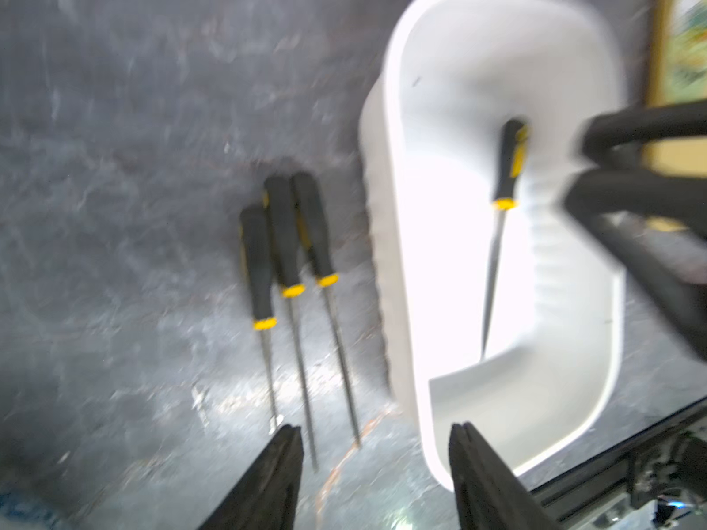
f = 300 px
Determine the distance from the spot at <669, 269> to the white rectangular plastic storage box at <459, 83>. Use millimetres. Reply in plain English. The distance is about 160 millimeters.
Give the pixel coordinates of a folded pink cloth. I don't see the folded pink cloth anywhere in the frame.
